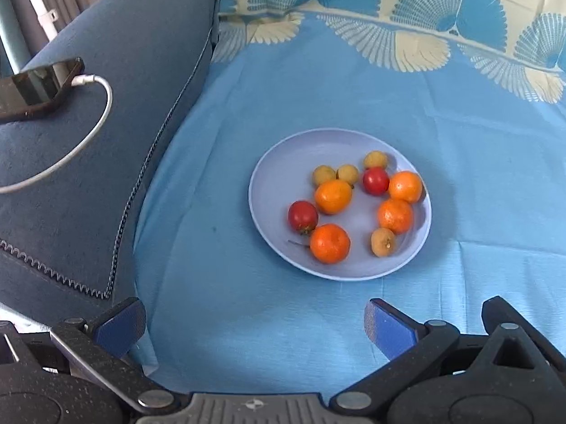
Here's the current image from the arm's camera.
Prompt: Which lies at the greater depth: the pale blue plate or the phone?
Response: The pale blue plate.

Prompt: For my lab report, what is the width of the orange @ (x=330, y=242)?
Response: 1.6in.

Prompt: Range to the tan fruit @ (x=383, y=241)?
Response: 12.4in.

Prompt: how far away is the orange @ (x=330, y=242) from the camera in this shot
Response: 12.2in.

